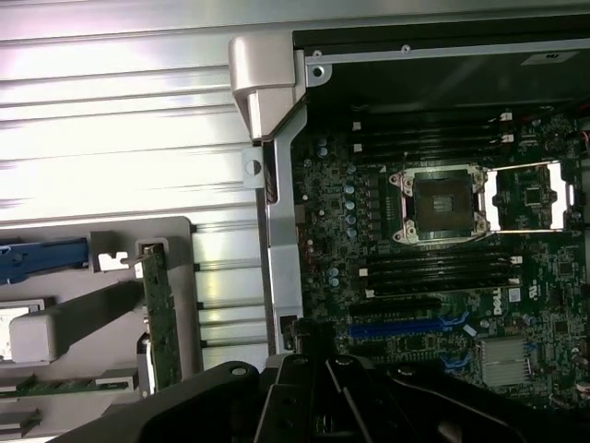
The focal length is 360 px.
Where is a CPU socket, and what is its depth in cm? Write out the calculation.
Pixel: (441, 207)
Opposite edges: (400, 207), (483, 202)
Apparent size = √((483 - 400)² + (207 - 202)²) = 83 px
Real size ≈ 8.1 cm
Distance = focal length × real size / apparent size = 360 × 8.1 / 83 = 35.1 cm
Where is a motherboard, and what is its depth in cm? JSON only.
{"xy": [441, 228], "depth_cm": 35.4}
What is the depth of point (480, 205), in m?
0.349
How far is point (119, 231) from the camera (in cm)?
36.5
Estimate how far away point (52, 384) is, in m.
0.356
